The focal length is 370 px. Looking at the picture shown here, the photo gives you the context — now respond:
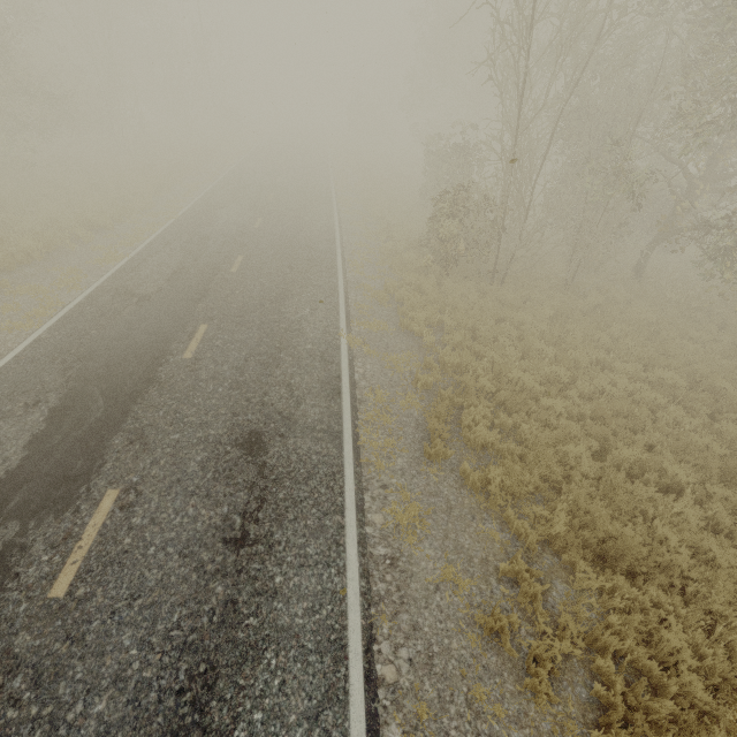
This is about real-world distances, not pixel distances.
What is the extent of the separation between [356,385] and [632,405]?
6814 mm

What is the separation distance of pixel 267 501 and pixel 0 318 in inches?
358

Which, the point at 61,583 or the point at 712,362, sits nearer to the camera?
the point at 61,583

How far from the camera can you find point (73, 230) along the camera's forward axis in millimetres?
13516

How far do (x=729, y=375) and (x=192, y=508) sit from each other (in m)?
14.5

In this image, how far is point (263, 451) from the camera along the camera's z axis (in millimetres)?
6602

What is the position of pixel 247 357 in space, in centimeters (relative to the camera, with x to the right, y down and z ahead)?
(-287, -26, 871)

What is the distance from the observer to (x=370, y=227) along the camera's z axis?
18.8 meters

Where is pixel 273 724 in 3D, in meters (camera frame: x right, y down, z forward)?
(-0.99, 3.72, 3.84)

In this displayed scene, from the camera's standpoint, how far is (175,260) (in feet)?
41.5

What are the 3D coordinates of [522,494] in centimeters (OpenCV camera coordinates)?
(276, 227, 662)

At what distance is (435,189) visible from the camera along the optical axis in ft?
67.3

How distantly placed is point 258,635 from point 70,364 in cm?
693

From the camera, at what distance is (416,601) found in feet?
16.9

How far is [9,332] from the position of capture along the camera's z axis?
8789 mm

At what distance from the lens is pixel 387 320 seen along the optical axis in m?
11.5

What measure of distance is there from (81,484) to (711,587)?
9718 mm

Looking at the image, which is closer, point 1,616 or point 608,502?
point 1,616

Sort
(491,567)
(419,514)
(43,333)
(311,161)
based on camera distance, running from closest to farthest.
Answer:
(491,567) → (419,514) → (43,333) → (311,161)

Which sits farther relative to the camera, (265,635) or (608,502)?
(608,502)

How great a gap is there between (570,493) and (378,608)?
4.26 meters

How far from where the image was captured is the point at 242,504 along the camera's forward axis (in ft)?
18.8

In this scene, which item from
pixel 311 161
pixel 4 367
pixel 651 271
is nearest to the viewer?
pixel 4 367
